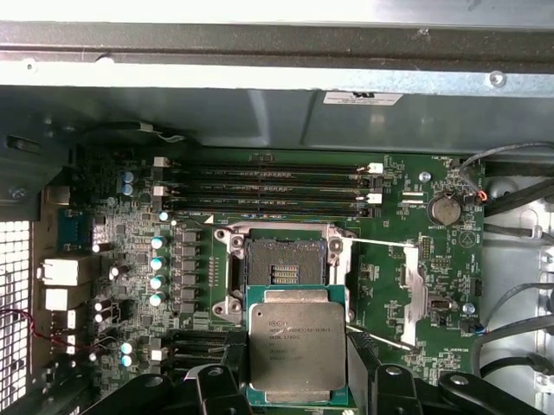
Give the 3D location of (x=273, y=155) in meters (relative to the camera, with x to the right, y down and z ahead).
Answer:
(-0.003, -0.042, 0.249)

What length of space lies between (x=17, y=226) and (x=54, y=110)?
83 millimetres

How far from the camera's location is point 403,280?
24.8 cm

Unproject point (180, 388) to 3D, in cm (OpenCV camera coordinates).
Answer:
(-3.0, 5.4, 10.5)

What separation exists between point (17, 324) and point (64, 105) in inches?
5.55

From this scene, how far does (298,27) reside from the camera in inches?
3.91

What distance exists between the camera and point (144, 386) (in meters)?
0.099

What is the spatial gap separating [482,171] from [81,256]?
0.291 meters

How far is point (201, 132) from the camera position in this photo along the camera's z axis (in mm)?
222

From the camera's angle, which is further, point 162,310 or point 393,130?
point 162,310

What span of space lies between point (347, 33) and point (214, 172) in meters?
0.167

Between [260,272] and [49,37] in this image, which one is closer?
[49,37]

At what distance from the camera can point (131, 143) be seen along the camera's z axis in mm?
245

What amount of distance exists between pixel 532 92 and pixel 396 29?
0.144 ft

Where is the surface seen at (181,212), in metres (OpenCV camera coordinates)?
(-0.070, 0.000, 0.251)

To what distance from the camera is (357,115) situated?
0.538 feet

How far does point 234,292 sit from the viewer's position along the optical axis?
0.816ft

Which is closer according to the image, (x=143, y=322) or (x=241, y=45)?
(x=241, y=45)

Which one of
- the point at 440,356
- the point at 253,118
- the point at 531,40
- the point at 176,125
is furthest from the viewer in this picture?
the point at 440,356

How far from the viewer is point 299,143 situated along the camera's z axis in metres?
0.229

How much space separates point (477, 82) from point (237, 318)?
209 mm

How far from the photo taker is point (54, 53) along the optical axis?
102 millimetres

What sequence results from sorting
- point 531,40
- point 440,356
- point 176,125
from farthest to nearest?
point 440,356 > point 176,125 > point 531,40
